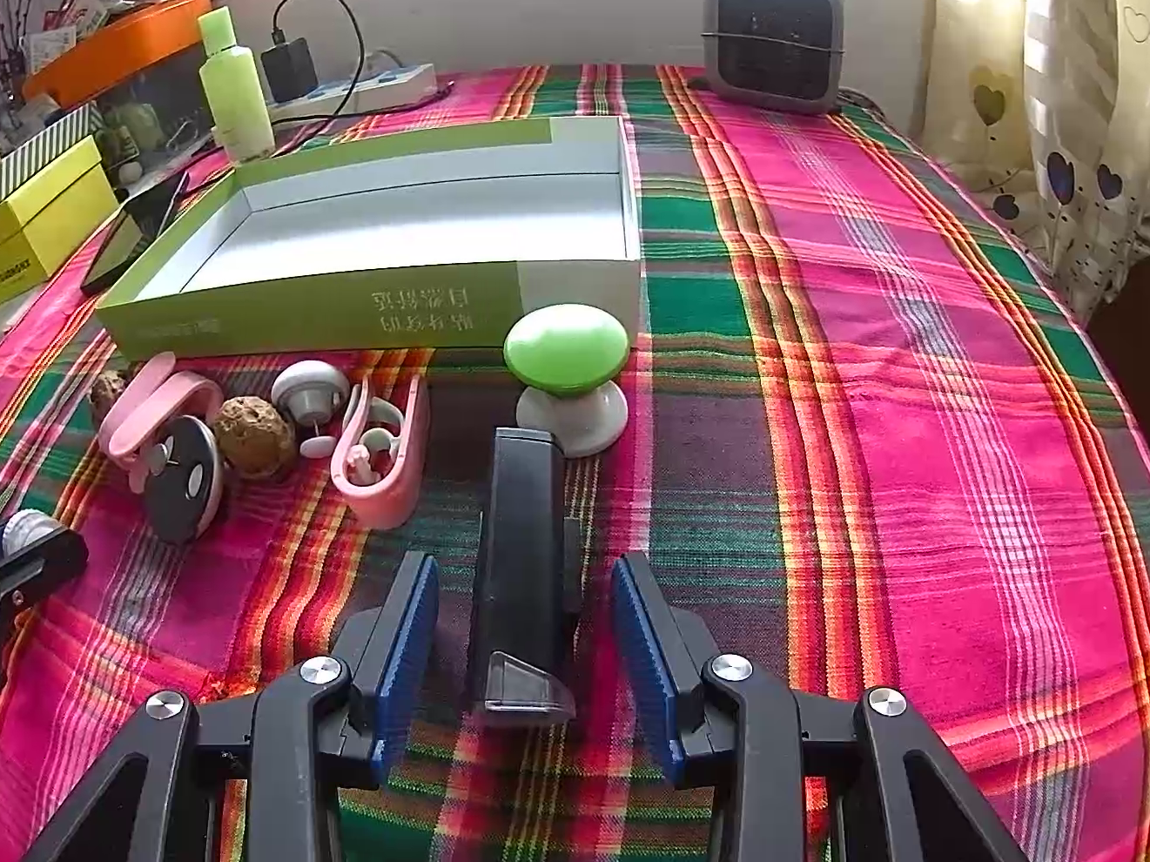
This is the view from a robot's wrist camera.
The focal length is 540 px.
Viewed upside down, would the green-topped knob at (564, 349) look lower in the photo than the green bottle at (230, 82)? No.
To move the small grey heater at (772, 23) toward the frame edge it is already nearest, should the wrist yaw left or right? Left.
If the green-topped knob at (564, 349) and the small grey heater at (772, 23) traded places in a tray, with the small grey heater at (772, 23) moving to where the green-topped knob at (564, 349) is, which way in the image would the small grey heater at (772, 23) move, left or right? Left.
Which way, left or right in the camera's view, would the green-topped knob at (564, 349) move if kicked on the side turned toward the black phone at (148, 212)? Right.
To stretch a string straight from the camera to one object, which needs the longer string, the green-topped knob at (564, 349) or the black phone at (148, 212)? The black phone.
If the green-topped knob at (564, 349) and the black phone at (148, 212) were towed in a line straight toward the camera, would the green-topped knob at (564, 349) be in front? Yes.
